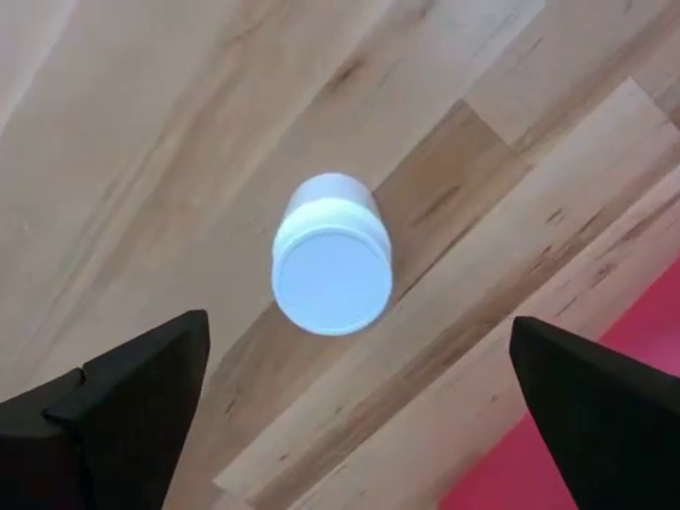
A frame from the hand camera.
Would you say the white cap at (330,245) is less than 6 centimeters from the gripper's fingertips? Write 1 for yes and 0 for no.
1
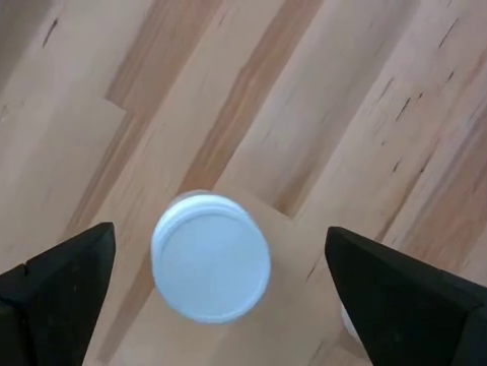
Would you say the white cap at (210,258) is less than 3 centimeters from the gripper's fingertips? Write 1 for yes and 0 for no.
1
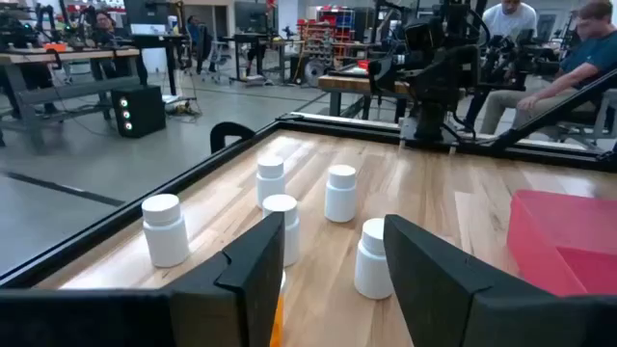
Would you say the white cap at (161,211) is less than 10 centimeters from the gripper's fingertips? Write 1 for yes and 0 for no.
0
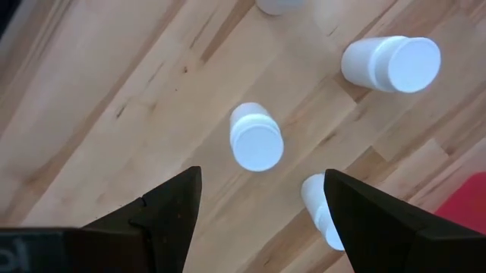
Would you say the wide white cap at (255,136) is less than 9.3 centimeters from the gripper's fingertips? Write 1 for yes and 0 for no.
1
